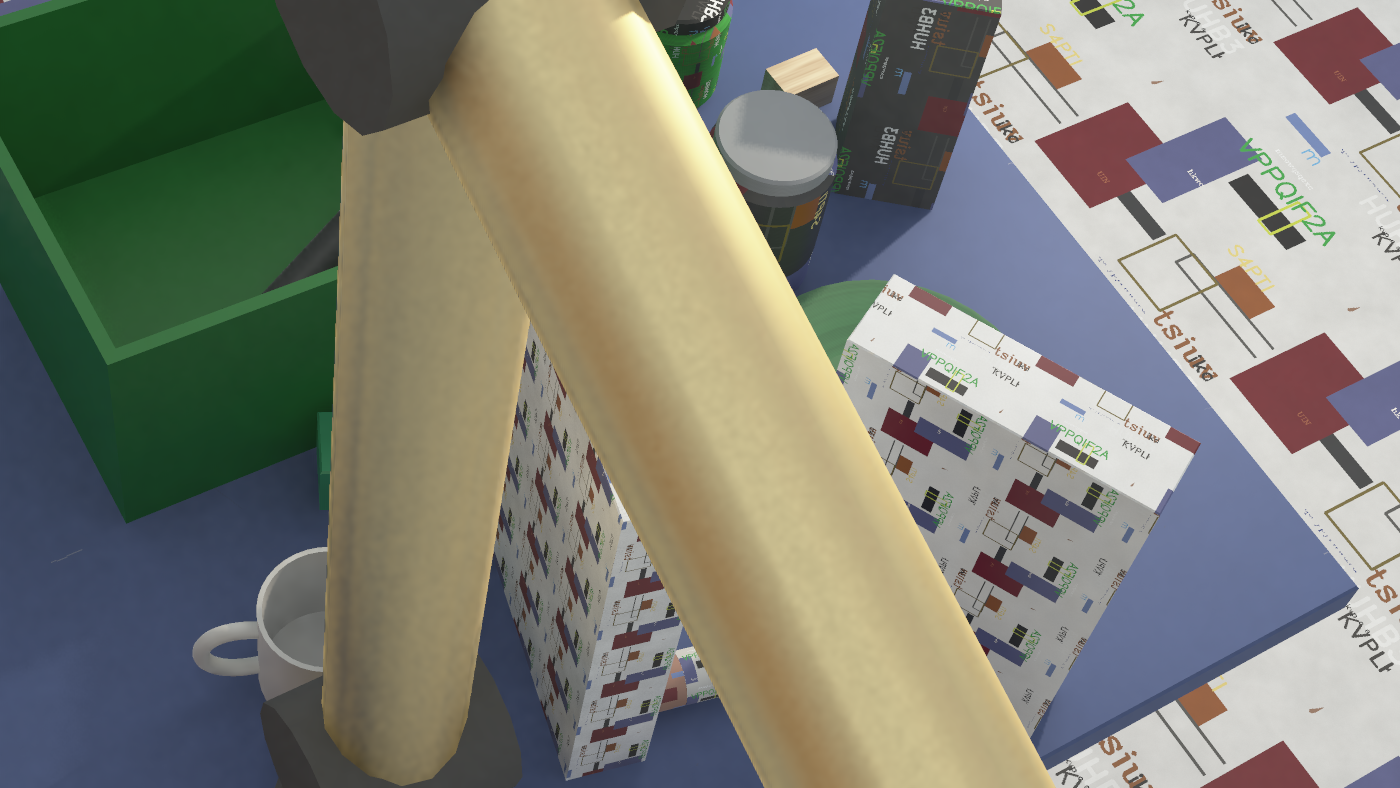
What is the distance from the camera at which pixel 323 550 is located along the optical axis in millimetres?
1350

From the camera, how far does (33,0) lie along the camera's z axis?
8.226 ft

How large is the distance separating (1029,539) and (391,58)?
0.66m

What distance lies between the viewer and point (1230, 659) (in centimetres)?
148.7

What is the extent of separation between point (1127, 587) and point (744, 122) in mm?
383

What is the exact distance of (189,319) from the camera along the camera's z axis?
1512mm

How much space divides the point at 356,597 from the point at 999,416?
35.7 centimetres

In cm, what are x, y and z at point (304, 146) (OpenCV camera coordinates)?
(-26.9, -16.8, 160.3)

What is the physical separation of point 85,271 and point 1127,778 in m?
1.11

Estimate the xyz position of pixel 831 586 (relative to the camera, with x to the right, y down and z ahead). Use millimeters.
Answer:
(37, 53, 655)

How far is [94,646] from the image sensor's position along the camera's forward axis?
137.9cm

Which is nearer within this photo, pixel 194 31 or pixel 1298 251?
pixel 194 31

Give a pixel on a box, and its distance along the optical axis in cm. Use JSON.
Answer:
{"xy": [1010, 478], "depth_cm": 123.6}

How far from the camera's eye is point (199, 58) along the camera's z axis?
60.07 inches

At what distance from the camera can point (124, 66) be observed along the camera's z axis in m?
1.49

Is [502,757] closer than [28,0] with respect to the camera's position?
Yes

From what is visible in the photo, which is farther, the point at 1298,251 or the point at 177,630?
the point at 1298,251

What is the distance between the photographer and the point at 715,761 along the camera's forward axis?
4.573 ft
